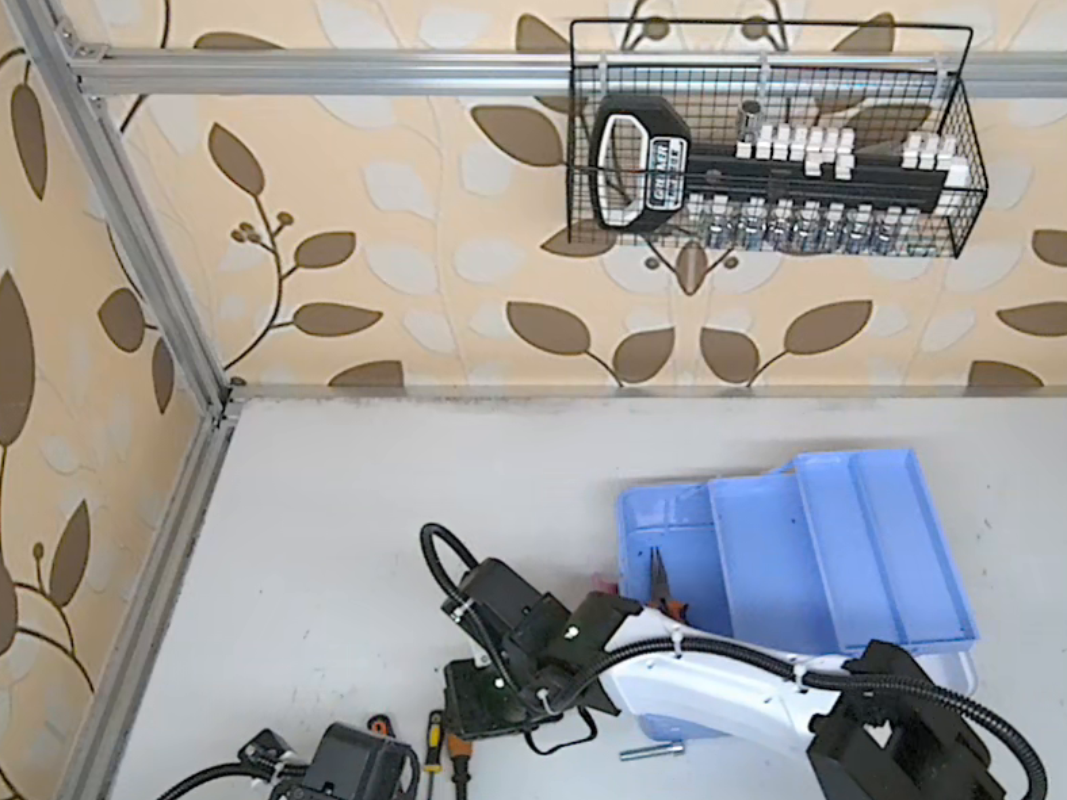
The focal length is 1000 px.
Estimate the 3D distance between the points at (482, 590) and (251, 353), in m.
0.646
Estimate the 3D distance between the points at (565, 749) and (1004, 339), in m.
0.748
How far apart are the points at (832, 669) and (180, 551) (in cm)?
79.7
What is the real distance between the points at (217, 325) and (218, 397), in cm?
9.9
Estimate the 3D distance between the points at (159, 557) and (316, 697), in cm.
31.0
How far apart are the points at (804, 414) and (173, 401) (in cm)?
76.1
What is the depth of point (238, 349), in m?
1.230
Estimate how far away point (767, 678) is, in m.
0.622
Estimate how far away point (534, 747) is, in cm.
83.0
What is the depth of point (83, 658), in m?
0.994
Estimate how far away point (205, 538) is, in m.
1.105
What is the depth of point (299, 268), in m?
1.127
